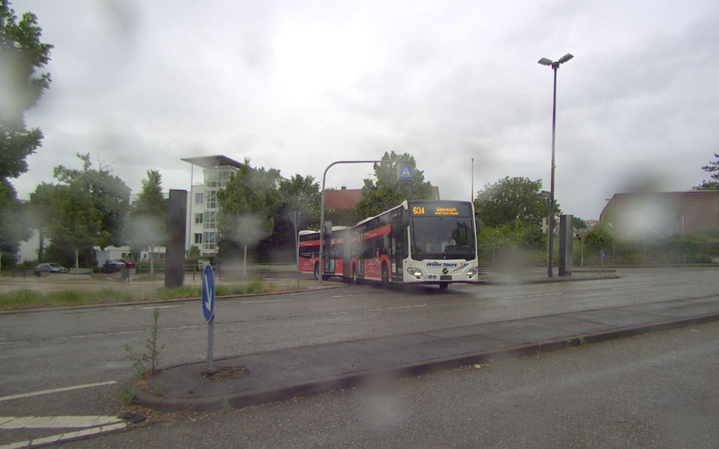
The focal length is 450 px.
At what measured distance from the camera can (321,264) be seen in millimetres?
27081

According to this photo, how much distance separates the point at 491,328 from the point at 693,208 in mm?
81169

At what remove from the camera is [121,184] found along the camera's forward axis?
191ft

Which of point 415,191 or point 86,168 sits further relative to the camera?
point 86,168

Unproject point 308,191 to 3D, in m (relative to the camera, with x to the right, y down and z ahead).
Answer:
(-7.83, -4.70, 67.67)

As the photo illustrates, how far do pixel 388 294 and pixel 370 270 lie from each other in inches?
219

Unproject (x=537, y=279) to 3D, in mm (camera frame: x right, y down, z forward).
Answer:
(7656, 2284, 19918)

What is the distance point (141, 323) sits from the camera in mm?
8204

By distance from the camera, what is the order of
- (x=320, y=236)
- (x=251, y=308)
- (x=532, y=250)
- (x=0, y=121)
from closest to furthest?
(x=251, y=308) < (x=0, y=121) < (x=320, y=236) < (x=532, y=250)

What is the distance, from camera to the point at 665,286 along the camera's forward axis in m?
16.4

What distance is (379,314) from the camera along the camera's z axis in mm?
9418

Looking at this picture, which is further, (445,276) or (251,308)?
(445,276)

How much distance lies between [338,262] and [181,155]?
52.3m

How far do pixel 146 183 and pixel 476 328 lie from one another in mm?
31133

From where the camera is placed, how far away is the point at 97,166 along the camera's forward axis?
59.4 m

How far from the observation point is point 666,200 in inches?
2899

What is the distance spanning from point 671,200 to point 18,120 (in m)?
84.5

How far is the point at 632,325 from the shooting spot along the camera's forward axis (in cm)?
800

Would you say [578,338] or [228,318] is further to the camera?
[228,318]

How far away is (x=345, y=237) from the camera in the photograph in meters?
24.8

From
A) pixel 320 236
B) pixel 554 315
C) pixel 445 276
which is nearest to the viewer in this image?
pixel 554 315

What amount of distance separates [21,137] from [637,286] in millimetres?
20029

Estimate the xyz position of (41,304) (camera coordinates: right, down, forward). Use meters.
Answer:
(-7.52, 1.82, 10.20)
